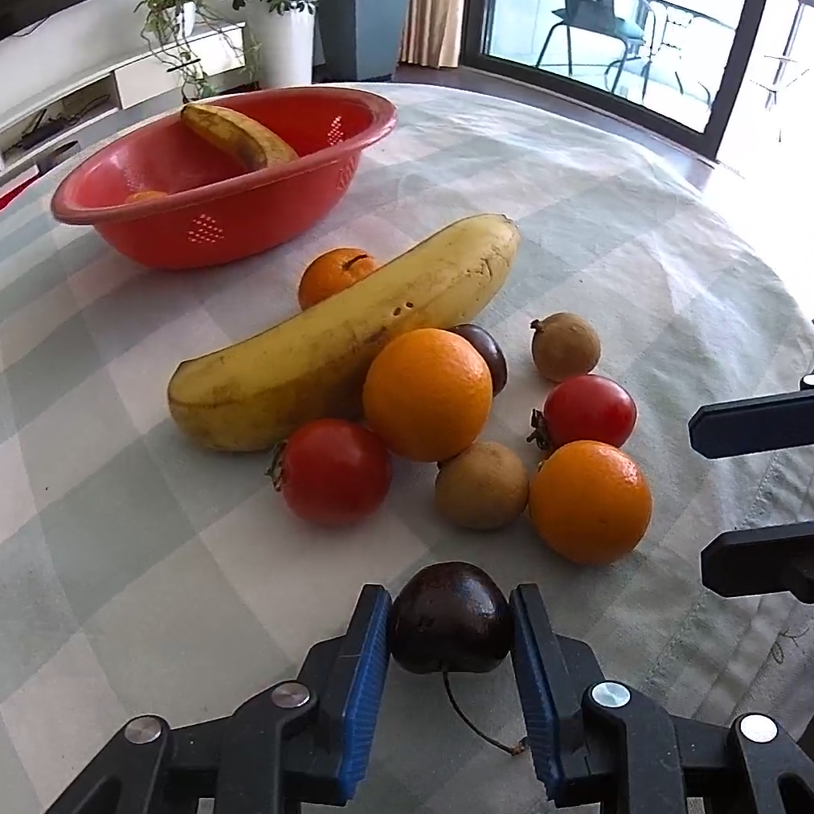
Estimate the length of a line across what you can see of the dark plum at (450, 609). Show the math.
True size: about 2.6 cm
Edges: (450, 562), (450, 672)
Apparent size = 672 - 562 = 110 px
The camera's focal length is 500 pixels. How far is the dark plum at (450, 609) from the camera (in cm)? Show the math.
Distance = focal length * true size / apparent size = 500 * 2.6 / 110 = 11.8 cm
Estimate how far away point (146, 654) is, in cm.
12.5
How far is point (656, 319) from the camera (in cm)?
21.5
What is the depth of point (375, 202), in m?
0.254
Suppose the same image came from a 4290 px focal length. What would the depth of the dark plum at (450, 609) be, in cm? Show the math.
Distance = focal length * true size / apparent size = 4290 * 2.6 / 110 = 101.4 cm
